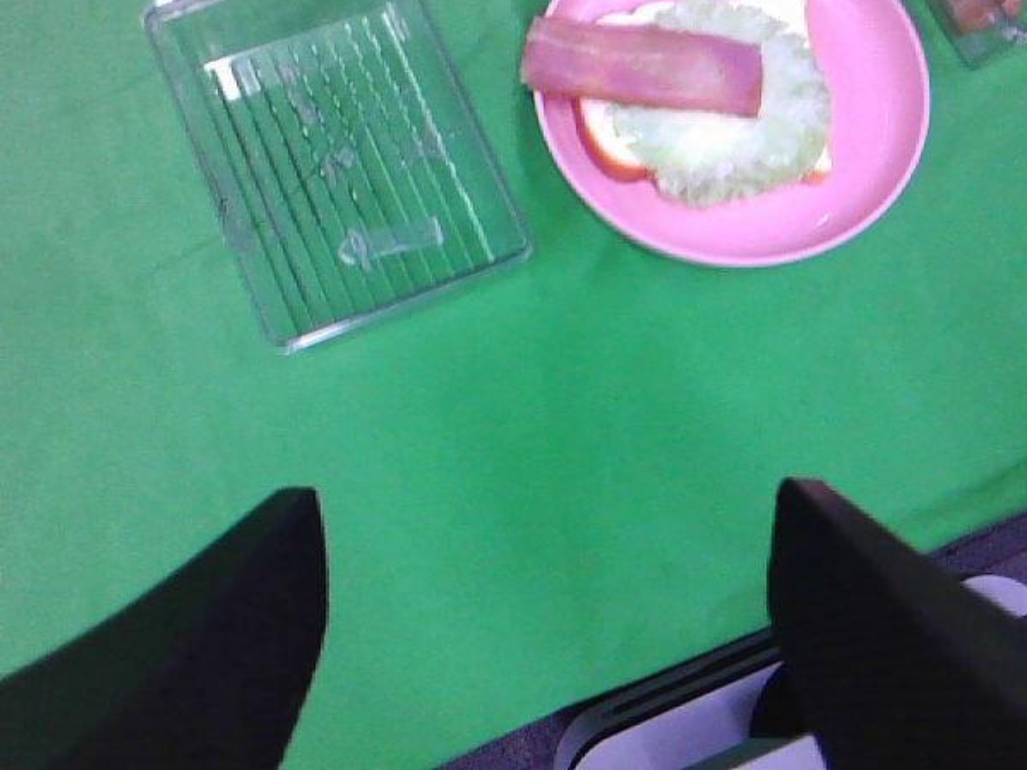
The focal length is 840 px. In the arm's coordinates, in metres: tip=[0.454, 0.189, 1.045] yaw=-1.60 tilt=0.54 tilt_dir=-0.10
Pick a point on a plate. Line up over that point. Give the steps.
Plate: pixel (866, 42)
Spot straight below the gripper: (502, 490)
Offset right in the image ≈ 0.196 m
Offset up in the image ≈ 0.249 m
Image right, in the arm's axes = (cos(yaw), sin(yaw)) = (cos(-1.60), sin(-1.60)) = (-0.029, -1.000)
Image up, in the arm's axes = (-sin(yaw), cos(yaw)) = (1.000, -0.029)
Move = offset right * image right + offset up * image up = 0.196 * (-0.029, -1.000) + 0.249 * (1.000, -0.029) = (0.243, -0.203) m
Target = tip + move = (0.454, 0.189) + (0.243, -0.203) = (0.697, -0.014) m
Distance to move = sqrt(0.243^2 + (-0.203)^2) = 0.317 m
Already lined up (within 0.02 m)? 0.317 >= 0.02, so no
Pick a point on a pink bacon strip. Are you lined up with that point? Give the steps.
Pink bacon strip: pixel (645, 66)
Spot straight below the gripper: (502, 490)
Offset right in the image ≈ 0.068 m
Offset up in the image ≈ 0.218 m
Image right, in the arm's axes = (cos(yaw), sin(yaw)) = (cos(-1.60), sin(-1.60)) = (-0.029, -1.000)
Image up, in the arm's axes = (-sin(yaw), cos(yaw)) = (1.000, -0.029)
Move = offset right * image right + offset up * image up = 0.068 * (-0.029, -1.000) + 0.218 * (1.000, -0.029) = (0.216, -0.074) m
Target = tip + move = (0.454, 0.189) + (0.216, -0.074) = (0.670, 0.115) m
Distance to move = sqrt(0.216^2 + (-0.074)^2) = 0.228 m
Lined up (within 0.02 m)? 0.228 >= 0.02, so no
